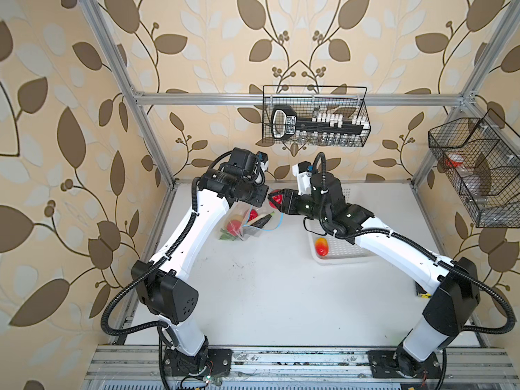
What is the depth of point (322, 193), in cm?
56.7
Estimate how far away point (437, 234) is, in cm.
109.9
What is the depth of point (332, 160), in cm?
115.7
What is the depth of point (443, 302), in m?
0.434
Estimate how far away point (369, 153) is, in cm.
113.7
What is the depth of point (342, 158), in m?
1.155
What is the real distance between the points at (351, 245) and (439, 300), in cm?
19.0
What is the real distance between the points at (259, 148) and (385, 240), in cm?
73.5
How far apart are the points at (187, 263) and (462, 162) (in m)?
0.874
